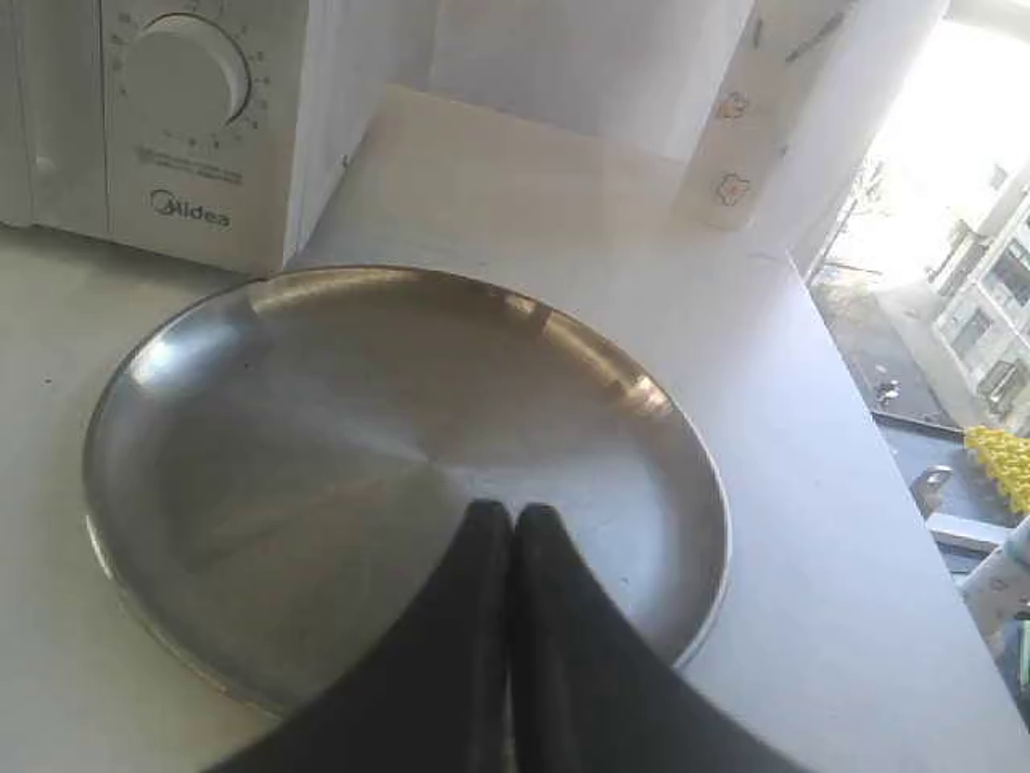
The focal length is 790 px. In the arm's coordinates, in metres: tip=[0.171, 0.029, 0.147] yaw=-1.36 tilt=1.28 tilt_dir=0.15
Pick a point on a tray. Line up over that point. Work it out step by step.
Tray: pixel (322, 467)
Where the gripper would land: below the image
Gap right in the image ≈ -0.047 m
Gap up in the image ≈ 0.163 m
Image right, in the arm's axes = (cos(yaw), sin(yaw)) = (cos(-1.36), sin(-1.36)) = (0.209, -0.978)
Image up, in the arm's axes = (-sin(yaw), cos(yaw)) = (0.978, 0.209)
Move = gap right × image right + gap up × image up = -0.047 × (0.209, -0.978) + 0.163 × (0.978, 0.209) = (0.150, 0.080) m
Target = tip + move = (0.171, 0.029) + (0.150, 0.080) = (0.321, 0.109) m
Distance to move = √(0.150² + 0.080²) = 0.170 m
Lined up to begin with (within 0.02 m)? 0.170 ≥ 0.02, so no
